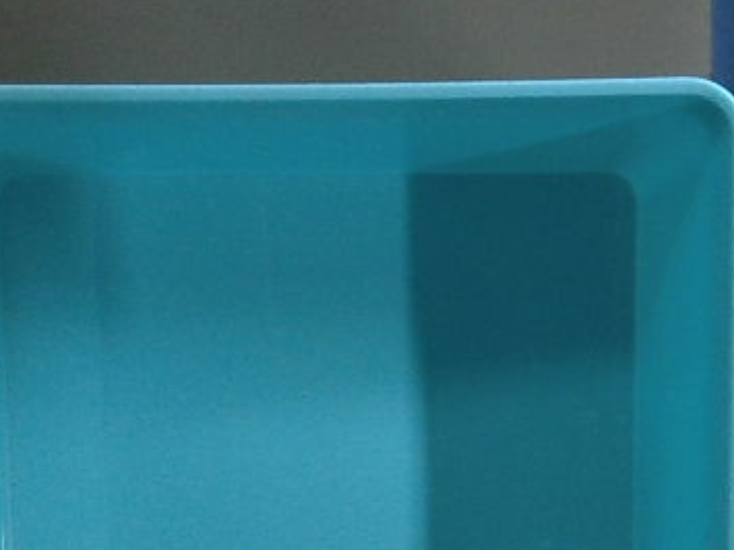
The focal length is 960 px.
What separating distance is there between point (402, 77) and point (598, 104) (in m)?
0.111

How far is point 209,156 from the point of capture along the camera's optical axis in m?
0.315

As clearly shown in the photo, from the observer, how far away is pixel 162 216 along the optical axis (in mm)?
345

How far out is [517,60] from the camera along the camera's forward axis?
332mm

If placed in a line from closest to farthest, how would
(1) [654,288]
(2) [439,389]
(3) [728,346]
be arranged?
(3) [728,346] < (1) [654,288] < (2) [439,389]

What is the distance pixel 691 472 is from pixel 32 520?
23.1cm

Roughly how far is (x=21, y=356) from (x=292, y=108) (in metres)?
0.161

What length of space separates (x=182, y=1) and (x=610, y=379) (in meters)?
0.197

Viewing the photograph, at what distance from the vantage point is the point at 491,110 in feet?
0.810

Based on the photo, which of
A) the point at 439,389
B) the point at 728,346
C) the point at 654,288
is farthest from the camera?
the point at 439,389

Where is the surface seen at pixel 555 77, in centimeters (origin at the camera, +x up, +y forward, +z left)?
(6.8, 33.1, -6.5)

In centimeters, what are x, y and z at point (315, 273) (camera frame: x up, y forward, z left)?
(0.0, 33.9, 1.8)

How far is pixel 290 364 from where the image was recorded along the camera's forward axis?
0.340 metres

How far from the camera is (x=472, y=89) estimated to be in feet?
0.763

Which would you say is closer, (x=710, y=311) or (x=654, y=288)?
(x=710, y=311)

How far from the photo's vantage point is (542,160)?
1.027 feet

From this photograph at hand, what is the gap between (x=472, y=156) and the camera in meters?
0.307

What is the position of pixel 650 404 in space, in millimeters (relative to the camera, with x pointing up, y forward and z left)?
(-44, 316, -96)

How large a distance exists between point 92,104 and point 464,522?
184 millimetres

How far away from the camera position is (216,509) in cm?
34.3

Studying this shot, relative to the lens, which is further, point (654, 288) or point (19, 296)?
point (19, 296)

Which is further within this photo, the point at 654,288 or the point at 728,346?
the point at 654,288

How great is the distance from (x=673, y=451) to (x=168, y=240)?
0.606 ft
